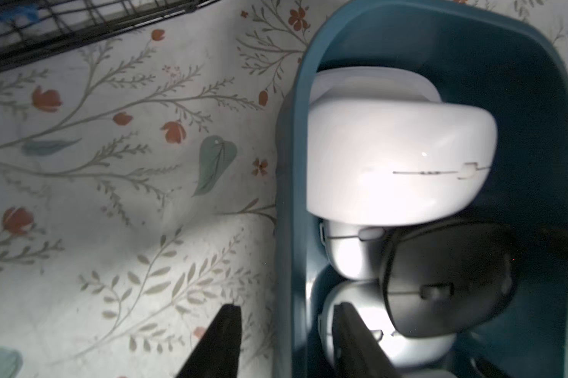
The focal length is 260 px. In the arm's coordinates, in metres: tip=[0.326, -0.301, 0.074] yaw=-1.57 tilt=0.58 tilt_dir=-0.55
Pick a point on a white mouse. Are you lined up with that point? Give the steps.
White mouse: pixel (410, 353)
Where the gripper would land: (283, 315)
Error right in the picture ≈ 0.093 m
Error up in the picture ≈ -0.052 m
Picture right, in the arm's axes = (cos(yaw), sin(yaw)) = (cos(-1.57), sin(-1.57)) = (0.001, -1.000)
Picture up, in the arm's axes = (-sin(yaw), cos(yaw)) = (1.000, 0.001)
Move = error right * picture right + error up * picture up = 0.093 * (0.001, -1.000) + (-0.052) * (1.000, 0.001) = (-0.052, -0.093) m
Target = tip + move = (0.326, -0.301) + (-0.052, -0.093) = (0.274, -0.394) m
Length of the move = sqrt((-0.052)^2 + (-0.093)^2) = 0.107 m
Lined up (within 0.02 m)? 0.107 >= 0.02, so no
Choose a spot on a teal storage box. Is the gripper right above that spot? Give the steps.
Teal storage box: pixel (491, 65)
Where the gripper would land: (283, 315)
Error right in the picture ≈ 0.124 m
Error up in the picture ≈ 0.106 m
Picture right, in the arm's axes = (cos(yaw), sin(yaw)) = (cos(-1.57), sin(-1.57)) = (0.001, -1.000)
Picture up, in the arm's axes = (-sin(yaw), cos(yaw)) = (1.000, 0.001)
Move = error right * picture right + error up * picture up = 0.124 * (0.001, -1.000) + 0.106 * (1.000, 0.001) = (0.106, -0.124) m
Target = tip + move = (0.326, -0.301) + (0.106, -0.124) = (0.432, -0.425) m
Length of the move = sqrt(0.106^2 + (-0.124)^2) = 0.163 m
Lined up (within 0.02 m)? 0.163 >= 0.02, so no
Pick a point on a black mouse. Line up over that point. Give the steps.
Black mouse: pixel (448, 279)
Where the gripper would land: (283, 315)
Error right in the picture ≈ 0.090 m
Error up in the picture ≈ -0.001 m
Picture right, in the arm's axes = (cos(yaw), sin(yaw)) = (cos(-1.57), sin(-1.57)) = (0.001, -1.000)
Picture up, in the arm's axes = (-sin(yaw), cos(yaw)) = (1.000, 0.001)
Move = error right * picture right + error up * picture up = 0.090 * (0.001, -1.000) + (-0.001) * (1.000, 0.001) = (-0.001, -0.090) m
Target = tip + move = (0.326, -0.301) + (-0.001, -0.090) = (0.325, -0.391) m
Length of the move = sqrt((-0.001)^2 + (-0.090)^2) = 0.090 m
Lined up already (within 0.02 m)? 0.090 >= 0.02, so no
